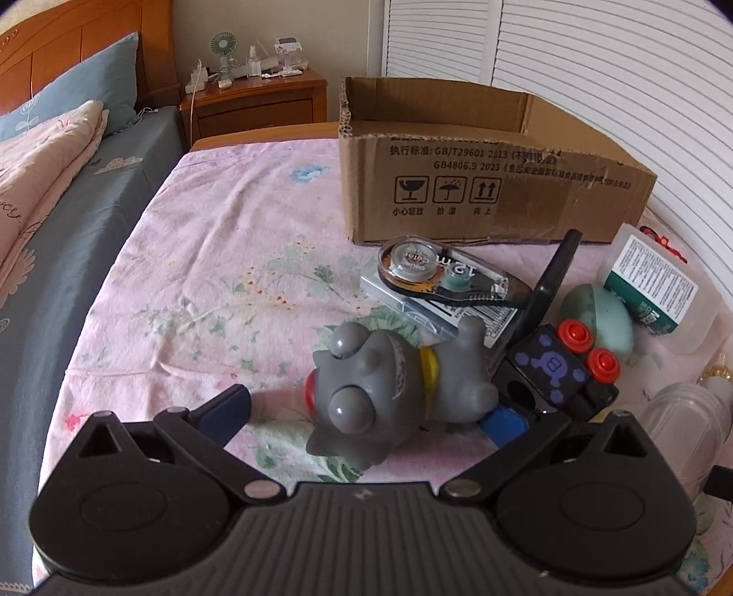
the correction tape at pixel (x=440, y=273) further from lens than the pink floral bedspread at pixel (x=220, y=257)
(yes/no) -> No.
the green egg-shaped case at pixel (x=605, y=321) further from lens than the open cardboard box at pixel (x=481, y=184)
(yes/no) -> No.
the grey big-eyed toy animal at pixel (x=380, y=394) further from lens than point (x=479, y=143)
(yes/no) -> No.
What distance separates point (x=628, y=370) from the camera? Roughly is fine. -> 16 centimetres.
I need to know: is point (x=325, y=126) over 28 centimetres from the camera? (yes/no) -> Yes.
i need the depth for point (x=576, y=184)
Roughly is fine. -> 19 centimetres, roughly.
